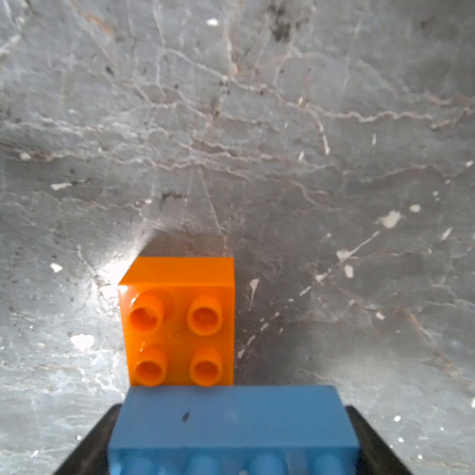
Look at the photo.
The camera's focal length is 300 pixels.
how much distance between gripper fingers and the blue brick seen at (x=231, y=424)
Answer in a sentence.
Distance from the claw tips to the blue brick seen at (x=231, y=424) is estimated at 0.9 inches.
